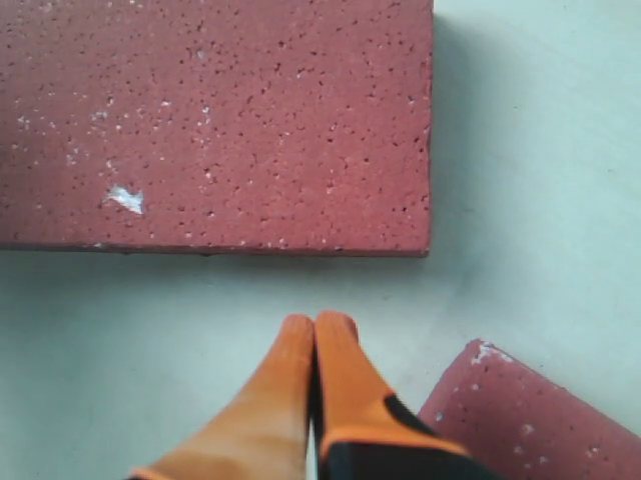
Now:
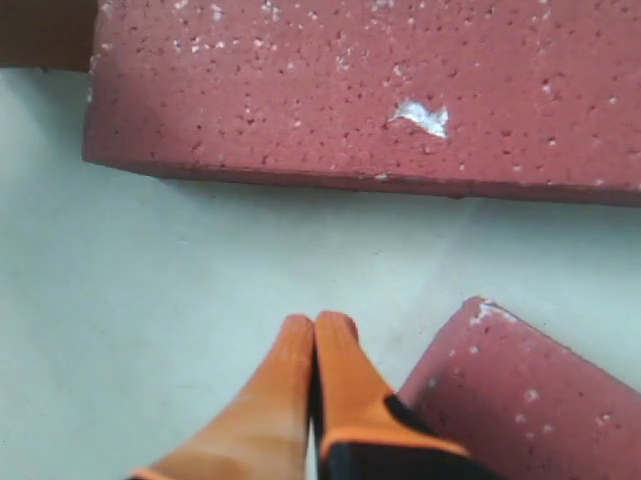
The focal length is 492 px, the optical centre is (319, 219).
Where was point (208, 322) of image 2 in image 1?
[232, 361]
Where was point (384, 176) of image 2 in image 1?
moved
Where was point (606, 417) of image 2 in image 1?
[595, 450]
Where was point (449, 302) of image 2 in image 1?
[454, 345]
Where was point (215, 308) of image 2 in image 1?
[238, 348]
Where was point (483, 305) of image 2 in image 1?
[482, 346]
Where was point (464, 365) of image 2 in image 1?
[466, 401]
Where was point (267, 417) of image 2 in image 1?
on the gripper
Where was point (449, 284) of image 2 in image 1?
[453, 328]
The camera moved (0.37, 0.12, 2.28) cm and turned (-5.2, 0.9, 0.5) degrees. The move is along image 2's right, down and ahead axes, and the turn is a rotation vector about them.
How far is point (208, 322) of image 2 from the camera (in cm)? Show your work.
Match in image 1: (232, 361)
Lens distortion: small
Corrected for the turn = (232, 361) rotated by (5.2, -0.9, -0.5) degrees = (227, 315)
Disparity in x = 227 - 208 = 19 px
Pixels from centre = 227 - 319 = -92 px
Depth = (focal length * move right - pixels from centre * move ahead) / disparity = (492 * 0.37 - (-92) * 2.28) / 19 = (182.04 - (-209.76)) / 19 = 391.8 / 19 = 20.6 cm
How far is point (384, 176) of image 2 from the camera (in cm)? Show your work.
Match in image 1: it moved, so can't triangulate
Estimated depth: about 15.5 cm
